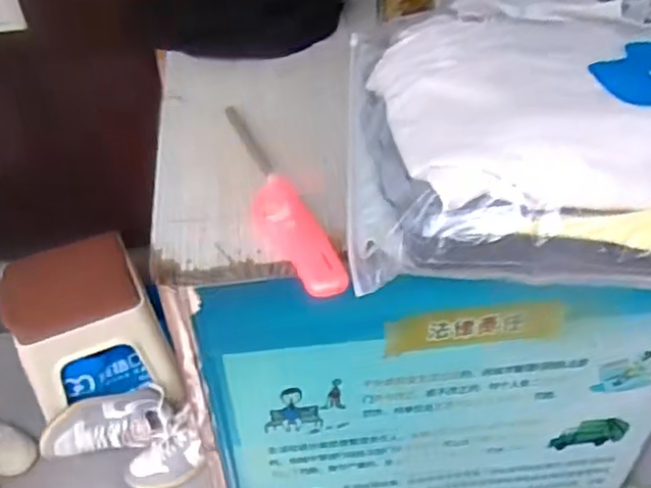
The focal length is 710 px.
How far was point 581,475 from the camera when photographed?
33.20 inches

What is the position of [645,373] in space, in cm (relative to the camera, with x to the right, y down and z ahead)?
(31.9, 12.9, 70.9)

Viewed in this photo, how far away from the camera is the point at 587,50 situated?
53.4 centimetres

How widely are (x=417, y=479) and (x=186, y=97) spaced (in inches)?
19.31

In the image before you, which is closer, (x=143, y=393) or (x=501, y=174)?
(x=501, y=174)

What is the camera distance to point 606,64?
521 millimetres

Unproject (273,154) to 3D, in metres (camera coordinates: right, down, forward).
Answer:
(-0.046, -0.078, 0.631)

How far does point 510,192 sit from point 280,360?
278mm

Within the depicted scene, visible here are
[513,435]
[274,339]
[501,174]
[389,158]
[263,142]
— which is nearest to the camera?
[501,174]

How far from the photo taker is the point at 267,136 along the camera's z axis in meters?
0.651

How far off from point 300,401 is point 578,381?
0.908 feet

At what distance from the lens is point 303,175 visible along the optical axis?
2.003ft

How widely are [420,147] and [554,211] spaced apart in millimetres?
100

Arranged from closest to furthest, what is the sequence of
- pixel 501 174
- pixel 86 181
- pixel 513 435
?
pixel 501 174
pixel 513 435
pixel 86 181

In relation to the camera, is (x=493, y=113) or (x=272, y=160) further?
(x=272, y=160)

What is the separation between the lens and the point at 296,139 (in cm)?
64.5

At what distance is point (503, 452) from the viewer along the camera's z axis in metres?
0.787

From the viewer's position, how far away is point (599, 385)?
713 millimetres

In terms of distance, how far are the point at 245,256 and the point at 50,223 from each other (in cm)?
149.6

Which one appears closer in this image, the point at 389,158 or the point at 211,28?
the point at 389,158

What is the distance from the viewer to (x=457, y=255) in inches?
18.16

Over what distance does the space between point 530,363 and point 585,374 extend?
0.213 ft

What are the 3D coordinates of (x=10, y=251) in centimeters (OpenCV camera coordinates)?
(-82.4, 2.0, 184.9)
